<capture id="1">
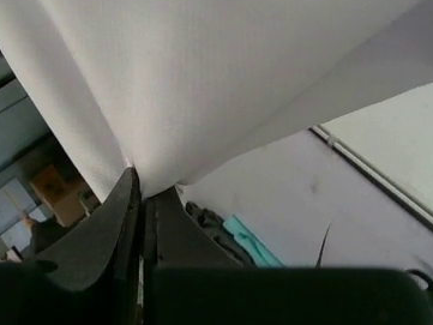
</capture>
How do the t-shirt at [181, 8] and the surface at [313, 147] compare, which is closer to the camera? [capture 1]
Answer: The t-shirt at [181, 8] is nearer the lens.
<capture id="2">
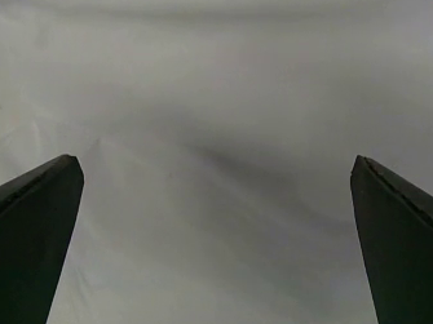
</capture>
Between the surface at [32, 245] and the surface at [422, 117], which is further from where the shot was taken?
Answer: The more distant is the surface at [422, 117].
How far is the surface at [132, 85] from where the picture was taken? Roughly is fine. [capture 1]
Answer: The depth is 14 centimetres.
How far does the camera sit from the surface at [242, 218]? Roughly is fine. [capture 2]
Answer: Roughly 26 centimetres.
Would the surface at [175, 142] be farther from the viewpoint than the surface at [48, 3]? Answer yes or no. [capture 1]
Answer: No
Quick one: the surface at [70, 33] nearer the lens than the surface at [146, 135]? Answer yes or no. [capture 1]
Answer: No
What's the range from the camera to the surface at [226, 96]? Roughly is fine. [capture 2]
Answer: Close to 24 centimetres.
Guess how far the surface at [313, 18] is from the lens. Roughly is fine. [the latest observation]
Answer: Around 21 centimetres.
